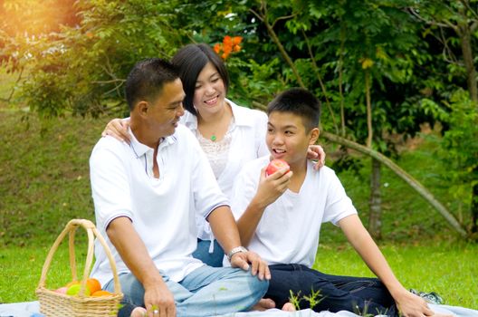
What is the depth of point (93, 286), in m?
3.891
